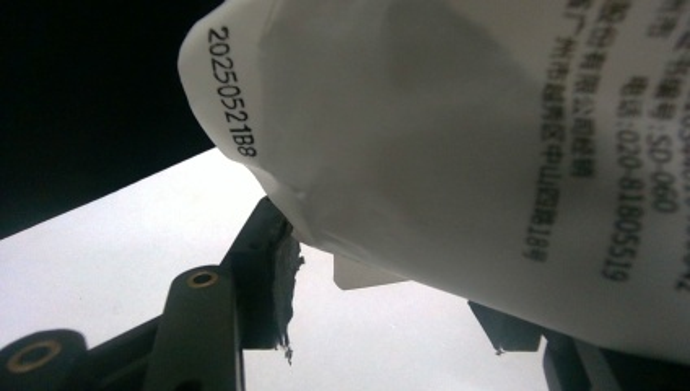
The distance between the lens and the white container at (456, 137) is 53 mm.
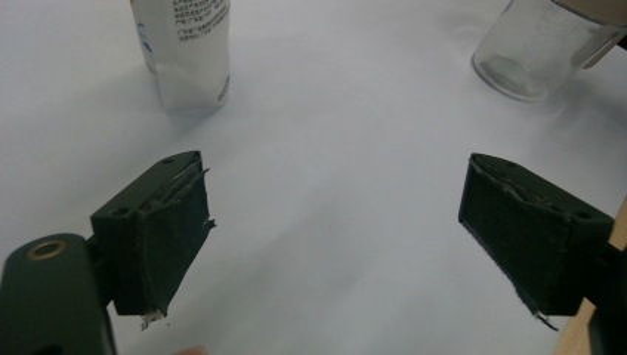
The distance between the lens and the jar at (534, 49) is 252 mm.
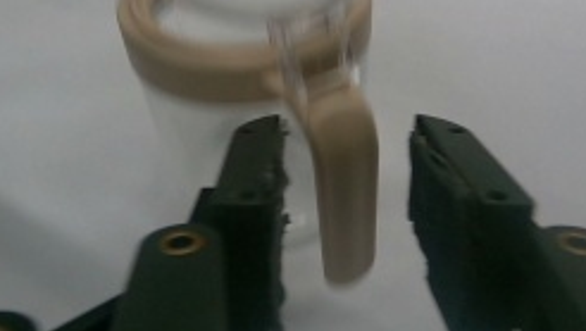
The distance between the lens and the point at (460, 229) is 75 mm.
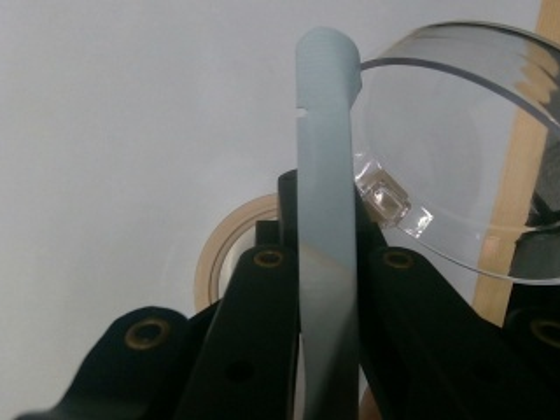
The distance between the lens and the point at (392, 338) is 64 mm.
